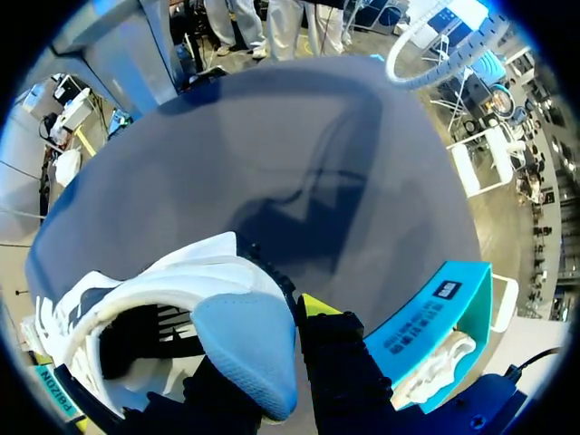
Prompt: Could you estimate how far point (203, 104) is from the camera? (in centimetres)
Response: 31.3 centimetres

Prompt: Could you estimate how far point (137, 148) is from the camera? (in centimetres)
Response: 28.2 centimetres

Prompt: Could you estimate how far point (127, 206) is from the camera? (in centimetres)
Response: 27.0 centimetres

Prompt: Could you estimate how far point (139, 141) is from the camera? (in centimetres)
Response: 28.4 centimetres

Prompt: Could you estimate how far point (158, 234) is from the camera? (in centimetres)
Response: 27.7 centimetres

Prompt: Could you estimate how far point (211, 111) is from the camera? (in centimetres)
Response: 31.5 centimetres

